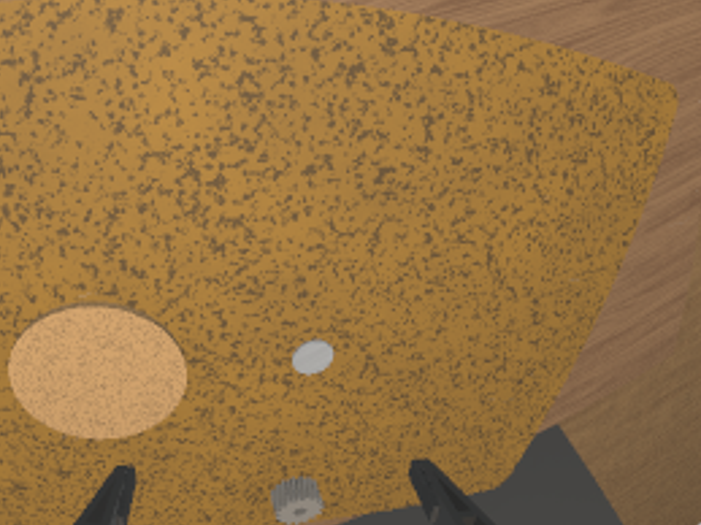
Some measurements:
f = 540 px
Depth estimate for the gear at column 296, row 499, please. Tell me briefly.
The gear at column 296, row 499 sits about 30.2 centimeters away.
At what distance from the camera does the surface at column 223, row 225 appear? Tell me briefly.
Around 21.3 centimeters.
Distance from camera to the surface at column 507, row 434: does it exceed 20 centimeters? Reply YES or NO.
YES
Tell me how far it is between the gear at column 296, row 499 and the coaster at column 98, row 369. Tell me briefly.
About 14.9 centimeters.
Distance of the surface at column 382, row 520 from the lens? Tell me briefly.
Approximately 69.6 centimeters.
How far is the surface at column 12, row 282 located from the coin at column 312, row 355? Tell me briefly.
14.4 centimeters or so.
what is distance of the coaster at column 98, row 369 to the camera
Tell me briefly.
Its depth is about 22.3 centimeters.
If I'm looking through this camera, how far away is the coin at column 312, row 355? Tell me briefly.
It's about 26.2 centimeters away.
